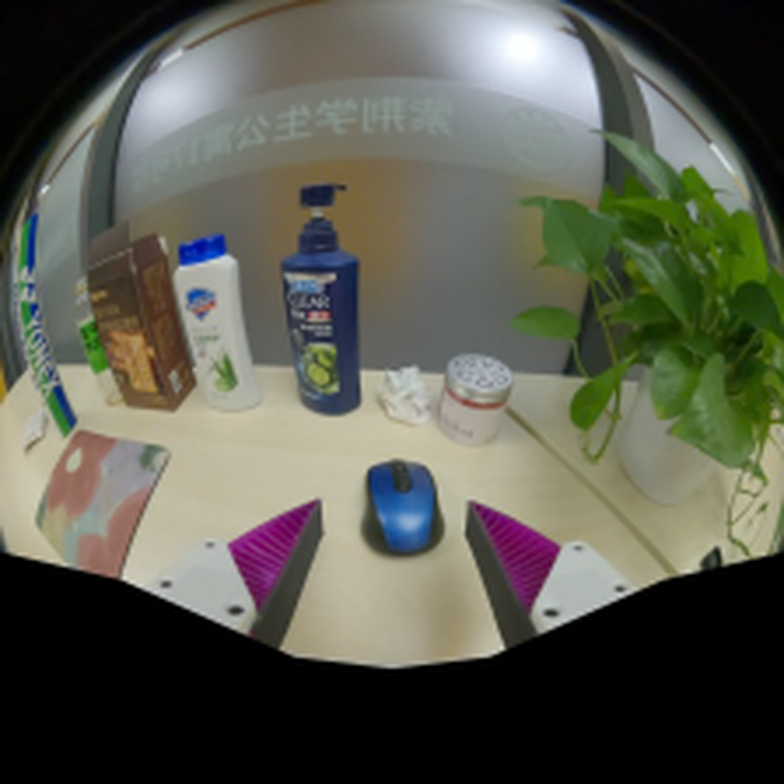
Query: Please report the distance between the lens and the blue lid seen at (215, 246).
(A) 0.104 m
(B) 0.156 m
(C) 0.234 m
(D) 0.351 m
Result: C
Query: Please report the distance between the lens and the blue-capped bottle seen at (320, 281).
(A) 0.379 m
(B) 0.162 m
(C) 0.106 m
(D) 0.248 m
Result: D
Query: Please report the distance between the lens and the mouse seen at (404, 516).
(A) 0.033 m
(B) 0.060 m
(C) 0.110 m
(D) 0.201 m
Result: D
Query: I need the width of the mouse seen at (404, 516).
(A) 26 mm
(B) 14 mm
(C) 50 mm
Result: C
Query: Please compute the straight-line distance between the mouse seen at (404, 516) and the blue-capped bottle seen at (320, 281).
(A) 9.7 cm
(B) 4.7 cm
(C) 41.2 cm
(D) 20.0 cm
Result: D
